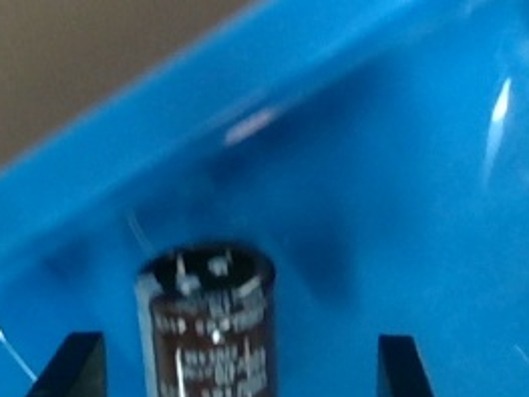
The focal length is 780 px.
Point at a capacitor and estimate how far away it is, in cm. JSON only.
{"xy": [208, 329], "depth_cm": 15.7}
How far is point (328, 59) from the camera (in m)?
0.136
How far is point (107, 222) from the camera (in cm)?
18.3
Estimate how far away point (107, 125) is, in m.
0.143
